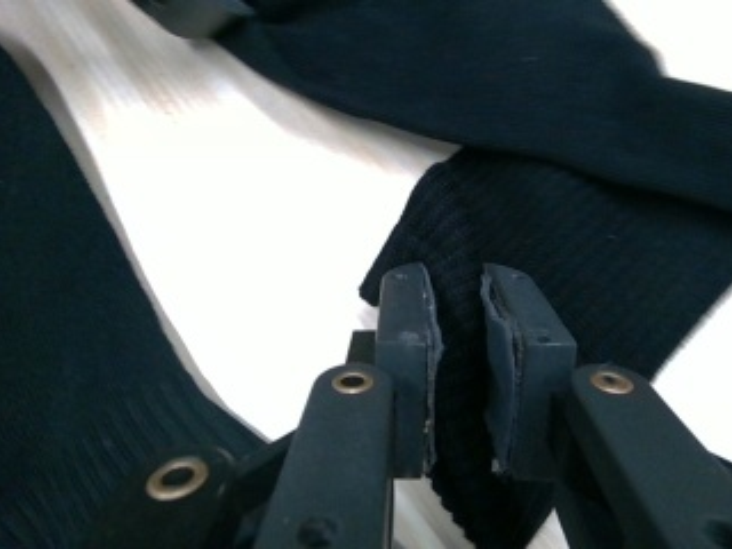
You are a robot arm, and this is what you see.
Question: The spot at <220, 149> or the spot at <415, 216>: which one is nearer the camera?
Answer: The spot at <415, 216>.

Question: camera to the spot at <543, 26> distance pls
Report lengths in cm.
Answer: 13.6 cm.

Question: Which has the lower depth value, the spot at <524, 293> or the spot at <156, 284>?
Answer: The spot at <524, 293>.

